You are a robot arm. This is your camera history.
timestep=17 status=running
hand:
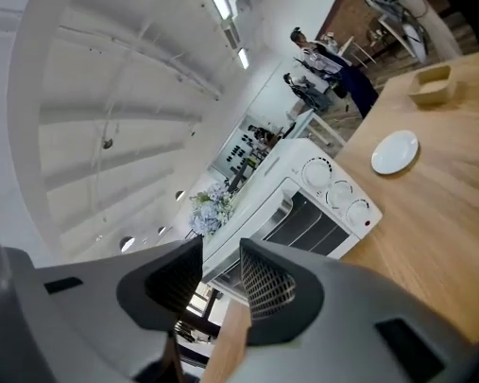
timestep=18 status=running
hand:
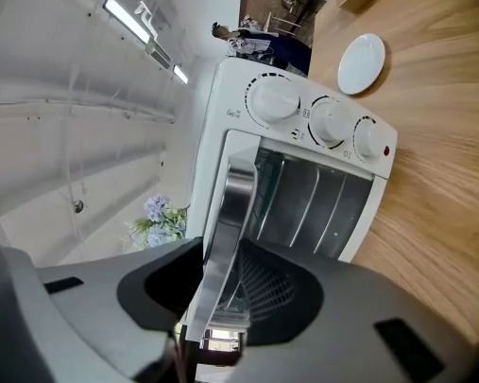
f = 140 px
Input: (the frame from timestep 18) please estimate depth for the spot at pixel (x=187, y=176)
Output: ~20.0 ft.
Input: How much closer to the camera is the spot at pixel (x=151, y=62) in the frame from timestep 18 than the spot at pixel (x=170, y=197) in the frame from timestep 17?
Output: 15.5 ft.
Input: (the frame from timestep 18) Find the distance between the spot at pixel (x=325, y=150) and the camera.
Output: ~0.4 ft.
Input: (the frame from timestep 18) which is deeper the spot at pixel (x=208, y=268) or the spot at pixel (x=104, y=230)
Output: The spot at pixel (x=104, y=230).
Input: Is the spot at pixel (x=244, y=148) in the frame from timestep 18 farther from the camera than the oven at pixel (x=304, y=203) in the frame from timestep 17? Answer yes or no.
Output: No.
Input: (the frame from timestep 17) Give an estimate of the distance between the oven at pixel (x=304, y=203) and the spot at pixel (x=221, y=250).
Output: ~0.7 ft.
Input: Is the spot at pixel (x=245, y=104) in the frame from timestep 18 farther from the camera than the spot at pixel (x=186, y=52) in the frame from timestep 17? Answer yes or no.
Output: No.
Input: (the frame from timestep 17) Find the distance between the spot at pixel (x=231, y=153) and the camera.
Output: ~21.2 ft.
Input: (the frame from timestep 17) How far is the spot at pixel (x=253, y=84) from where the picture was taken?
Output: ~15.4 ft.
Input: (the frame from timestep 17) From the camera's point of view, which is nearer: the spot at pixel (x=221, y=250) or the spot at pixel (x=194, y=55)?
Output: The spot at pixel (x=221, y=250).
